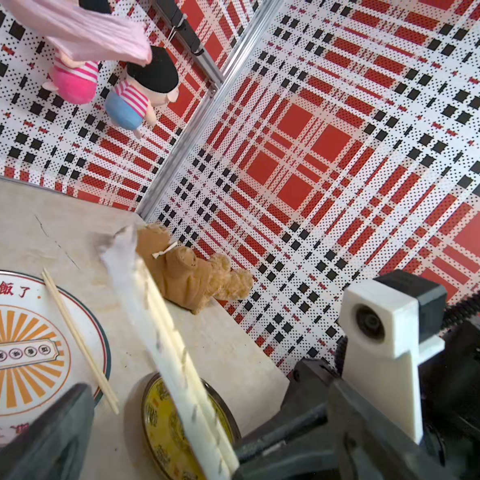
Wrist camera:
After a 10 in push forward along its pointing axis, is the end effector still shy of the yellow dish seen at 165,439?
no
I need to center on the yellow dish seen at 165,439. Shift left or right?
Left, I think.
